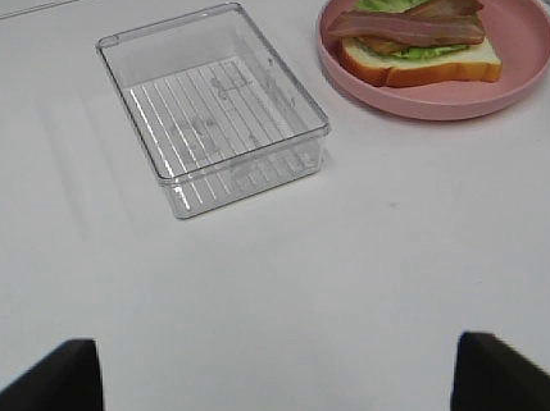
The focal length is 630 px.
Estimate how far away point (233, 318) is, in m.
0.415
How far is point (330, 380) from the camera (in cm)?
38.4
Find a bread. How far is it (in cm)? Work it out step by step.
Pixel: (475, 63)
Endpoints: (340, 61), (500, 63)
Apparent size = sqrt((500 - 340)**2 + (63 - 61)**2) = 160 px
Real size ~ 13.6 cm
Distance from the camera = focal length * real size / apparent size = 630 * 13.6 / 160 = 53.5 cm
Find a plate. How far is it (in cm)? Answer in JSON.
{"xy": [517, 23], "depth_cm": 58.9}
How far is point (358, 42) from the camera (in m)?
0.569
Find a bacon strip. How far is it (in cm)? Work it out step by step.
Pixel: (409, 30)
Endpoints: (330, 26), (483, 33)
Apparent size = sqrt((483 - 330)**2 + (33 - 26)**2) = 153 px
Real size ~ 13.6 cm
Distance from the camera = focal length * real size / apparent size = 630 * 13.6 / 153 = 56.0 cm
